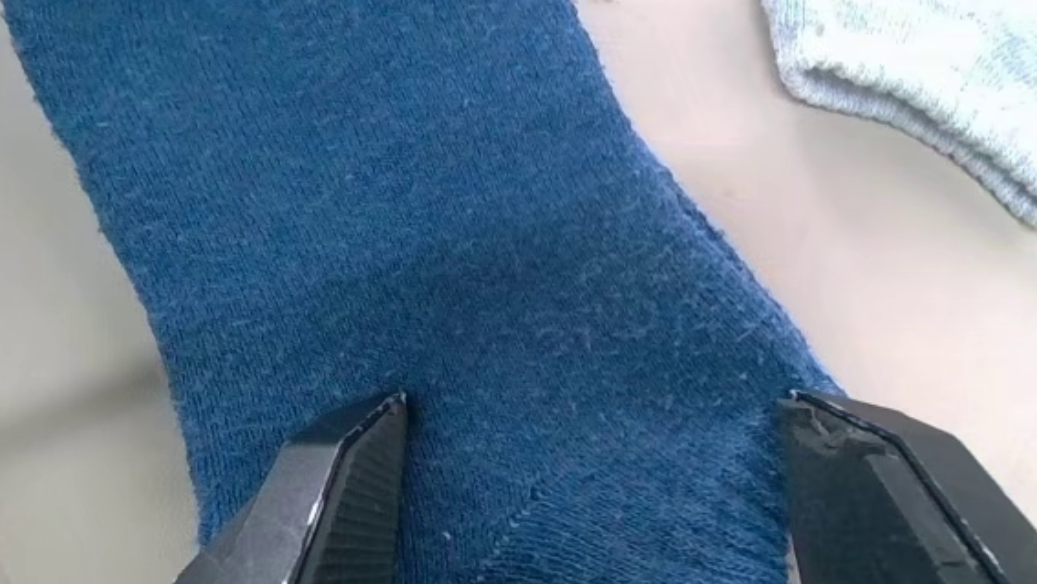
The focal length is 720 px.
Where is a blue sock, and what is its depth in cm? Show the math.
Position in the image: (366, 173)
Edge pixels: (182, 423), (705, 224)
Span in the image = √((705 − 182)² + (423 − 224)²) = 560 px
Actual span ≈ 8.1 cm
Distance = focal length × actual span / span in the image = 720 × 8.1 / 560 = 10.4 cm
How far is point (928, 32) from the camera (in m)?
0.14
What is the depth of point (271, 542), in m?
0.07
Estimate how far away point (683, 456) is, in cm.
10.0
